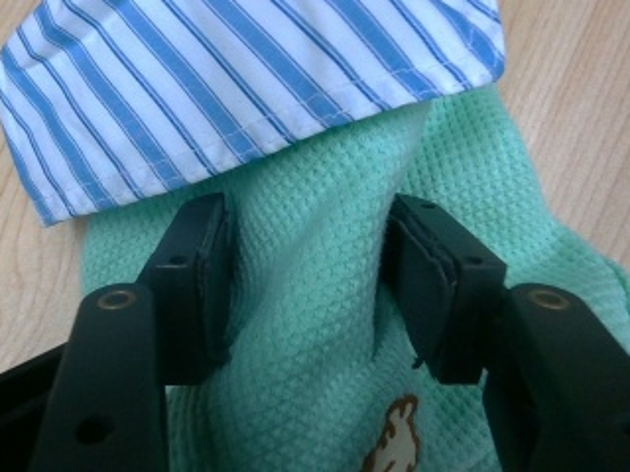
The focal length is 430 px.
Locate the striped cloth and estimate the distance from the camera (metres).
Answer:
(254, 89), 0.085 metres

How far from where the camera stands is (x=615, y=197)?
119 millimetres

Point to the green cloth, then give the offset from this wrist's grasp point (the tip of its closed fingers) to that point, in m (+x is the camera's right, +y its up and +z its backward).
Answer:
[304,317], offset (-0.002, -0.013, 0.032)

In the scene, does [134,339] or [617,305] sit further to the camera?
[617,305]

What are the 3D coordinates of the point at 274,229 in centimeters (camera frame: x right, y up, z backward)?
(-0.9, 0.1, -9.0)

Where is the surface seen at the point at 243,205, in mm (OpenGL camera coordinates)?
(-16, 7, -96)

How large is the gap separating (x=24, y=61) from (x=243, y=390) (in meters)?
0.096

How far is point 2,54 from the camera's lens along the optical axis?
0.102 metres

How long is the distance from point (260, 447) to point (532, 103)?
112 mm

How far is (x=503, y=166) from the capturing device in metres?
0.105

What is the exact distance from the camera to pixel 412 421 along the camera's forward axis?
0.303 feet

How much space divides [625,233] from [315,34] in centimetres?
9.5

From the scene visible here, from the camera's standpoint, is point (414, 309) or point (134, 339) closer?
point (134, 339)

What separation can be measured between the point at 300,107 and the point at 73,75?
0.188ft

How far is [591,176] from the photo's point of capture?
11.9 cm

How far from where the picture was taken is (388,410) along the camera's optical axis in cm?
9.1

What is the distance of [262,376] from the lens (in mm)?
80

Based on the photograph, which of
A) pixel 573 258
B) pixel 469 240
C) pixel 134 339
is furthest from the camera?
pixel 573 258

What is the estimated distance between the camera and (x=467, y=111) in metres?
0.107
